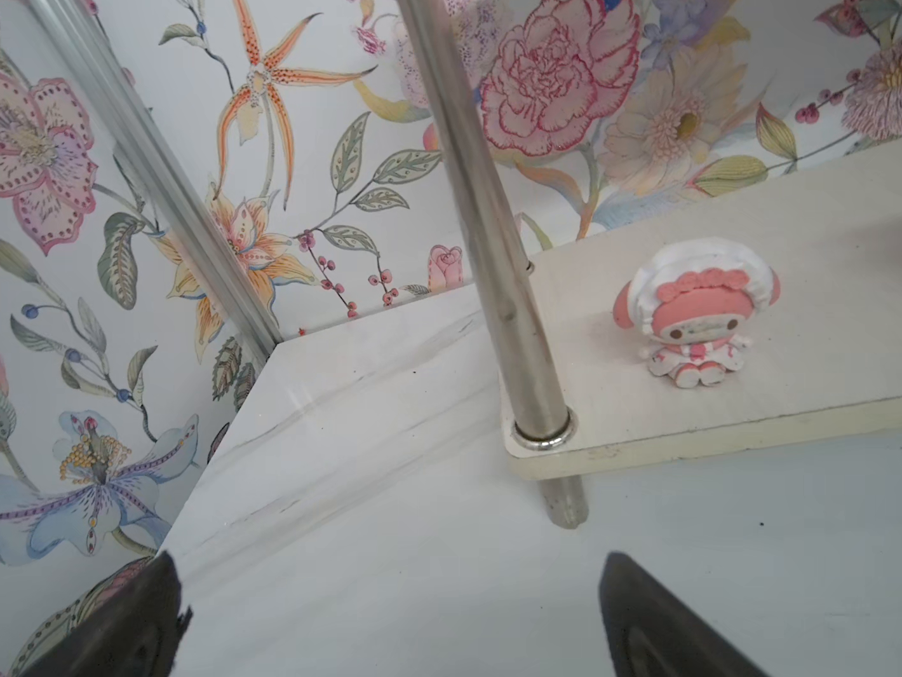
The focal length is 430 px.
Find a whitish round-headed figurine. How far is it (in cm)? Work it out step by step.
Pixel: (704, 282)
Endpoints: (656, 375), (727, 240)
Span in pixels = sqrt((727 - 656)^2 + (375 - 240)^2) = 153 px
Physical span: about 6.3 cm
Distance from the camera = focal length * physical span / span in pixels = 430 * 6.3 / 153 = 17.7 cm
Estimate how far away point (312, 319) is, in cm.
61.9
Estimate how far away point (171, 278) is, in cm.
51.4
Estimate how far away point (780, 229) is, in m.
0.26
